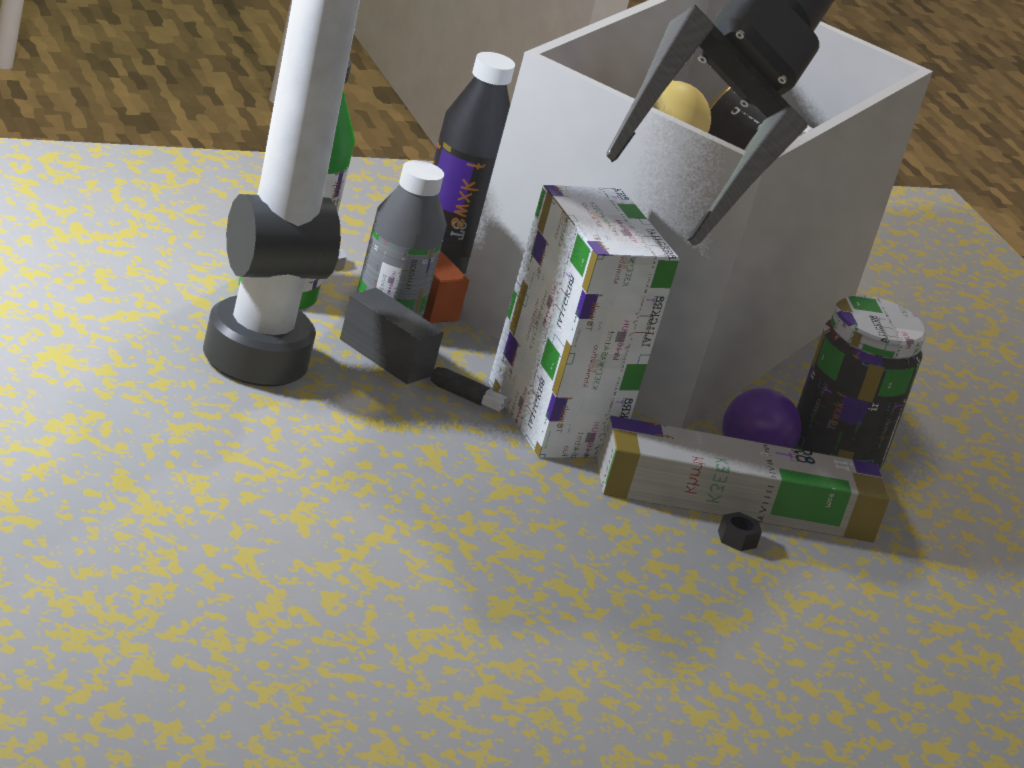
### distance from the bottle at pixel (x=407, y=238) to the box at pixel (x=741, y=479)?
1.0 ft

### Please tell me the depth of the box at pixel (x=741, y=479) as seen from the camera.
6.3 ft

### distance from the block at pixel (x=391, y=335) to the surface at (x=532, y=59)?
0.7 ft

### What's the as-the-crow-flies distance from the surface at (x=552, y=191) to the surface at (x=495, y=229)?
0.4 ft

### Is the block at pixel (x=391, y=335) less than 20 ft from the camera? True or false?
true

### The bottle at pixel (x=407, y=238) is how far from the camera?
6.6 ft

### For my depth test, please say which of the surface at (x=803, y=94) and the surface at (x=846, y=686) is the farther object.
the surface at (x=803, y=94)

### Please report the distance between the lens and the surface at (x=494, y=376).
6.6 ft

